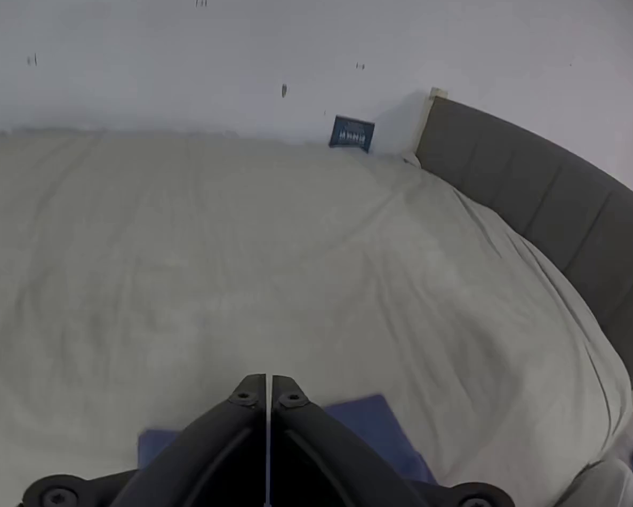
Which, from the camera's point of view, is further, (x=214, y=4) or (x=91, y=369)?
(x=214, y=4)

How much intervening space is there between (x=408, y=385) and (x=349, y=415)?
0.088 meters

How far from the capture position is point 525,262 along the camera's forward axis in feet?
2.058

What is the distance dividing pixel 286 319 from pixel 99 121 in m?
1.050

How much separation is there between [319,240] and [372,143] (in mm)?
872

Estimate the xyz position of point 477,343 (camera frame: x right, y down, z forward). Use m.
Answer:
(0.242, 0.134, 0.407)

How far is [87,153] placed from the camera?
22.99 inches

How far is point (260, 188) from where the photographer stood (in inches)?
24.48

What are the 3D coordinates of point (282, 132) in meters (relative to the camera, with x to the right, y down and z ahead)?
(-0.120, -0.463, 1.094)

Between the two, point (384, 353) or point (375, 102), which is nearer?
point (384, 353)

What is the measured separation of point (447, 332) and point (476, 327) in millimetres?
67

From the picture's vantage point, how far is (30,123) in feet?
2.388

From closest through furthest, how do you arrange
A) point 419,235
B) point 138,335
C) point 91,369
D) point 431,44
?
point 91,369, point 138,335, point 419,235, point 431,44

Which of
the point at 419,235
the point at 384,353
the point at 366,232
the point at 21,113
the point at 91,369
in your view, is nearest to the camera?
the point at 91,369

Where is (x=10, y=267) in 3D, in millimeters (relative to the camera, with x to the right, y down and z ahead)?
(-395, 24, 257)

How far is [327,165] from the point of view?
34.08 inches

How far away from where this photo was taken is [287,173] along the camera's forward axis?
0.734 meters

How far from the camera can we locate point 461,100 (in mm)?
1200

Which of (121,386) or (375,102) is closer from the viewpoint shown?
(121,386)

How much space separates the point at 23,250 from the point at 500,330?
2.423ft

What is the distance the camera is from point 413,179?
939 mm

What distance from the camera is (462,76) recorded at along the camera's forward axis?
3.708 ft

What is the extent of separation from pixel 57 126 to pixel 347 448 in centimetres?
118.4
